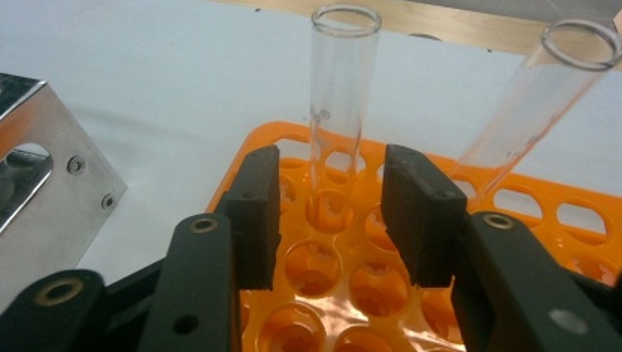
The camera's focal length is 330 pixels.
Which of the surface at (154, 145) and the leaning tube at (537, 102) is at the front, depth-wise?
leaning tube at (537, 102)
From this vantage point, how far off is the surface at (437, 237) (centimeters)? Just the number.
7.6
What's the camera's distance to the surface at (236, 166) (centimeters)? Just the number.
12.0
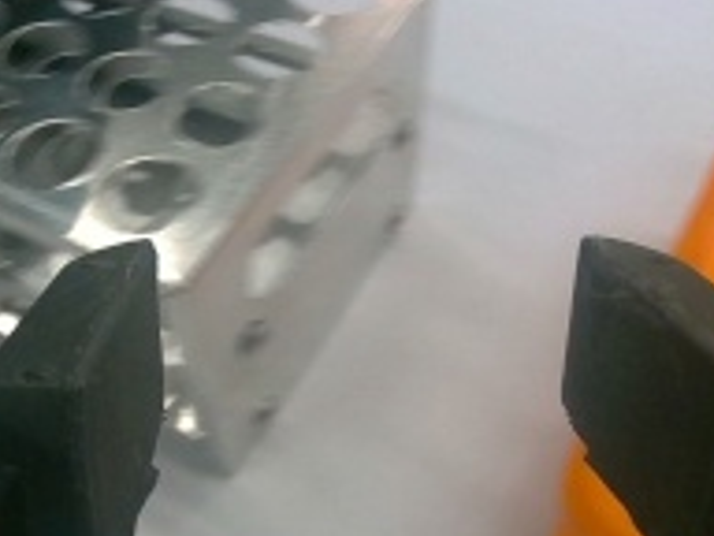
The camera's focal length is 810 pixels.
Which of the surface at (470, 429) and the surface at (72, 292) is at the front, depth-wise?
surface at (72, 292)
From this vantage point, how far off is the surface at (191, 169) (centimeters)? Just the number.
14.9
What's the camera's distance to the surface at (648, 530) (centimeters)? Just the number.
8.9
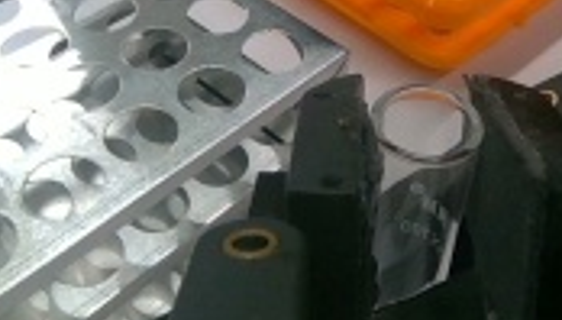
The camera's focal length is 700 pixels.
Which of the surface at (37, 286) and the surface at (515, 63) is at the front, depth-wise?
surface at (37, 286)
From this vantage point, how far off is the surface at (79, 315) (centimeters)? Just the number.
18.5
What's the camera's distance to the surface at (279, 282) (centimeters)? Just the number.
6.8
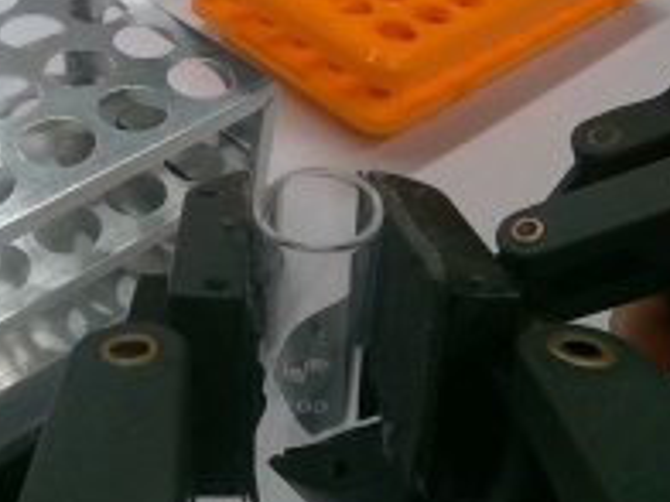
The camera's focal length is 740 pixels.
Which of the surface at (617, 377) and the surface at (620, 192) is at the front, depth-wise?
surface at (617, 377)
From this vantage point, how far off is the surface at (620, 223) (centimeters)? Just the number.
12.3
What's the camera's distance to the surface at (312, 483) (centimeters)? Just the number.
10.9
